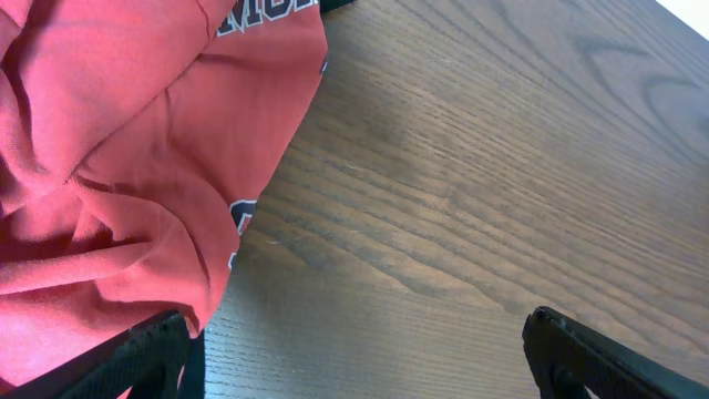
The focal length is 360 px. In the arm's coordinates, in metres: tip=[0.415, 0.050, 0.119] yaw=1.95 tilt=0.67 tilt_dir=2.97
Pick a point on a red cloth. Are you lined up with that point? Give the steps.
Red cloth: at (153, 106)
Going straight down, the gripper lands at: (271, 275)
Offset right in the image ≈ -0.062 m
Offset up in the image ≈ 0.081 m
Image right, in the arm's axes = (cos(yaw), sin(yaw)) = (cos(1.95), sin(1.95)) = (-0.370, 0.929)
Image up, in the arm's axes = (-sin(yaw), cos(yaw)) = (-0.929, -0.370)
Move = offset right × image right + offset up × image up = -0.062 × (-0.370, 0.929) + 0.081 × (-0.929, -0.370) = (-0.052, -0.088) m
New position = tip + move = (0.415, 0.050) + (-0.052, -0.088) = (0.363, -0.038) m
Distance to move = √((-0.052)² + (-0.088)²) = 0.102 m
Lined up (within 0.02 m)? 0.102 ≥ 0.02, so no
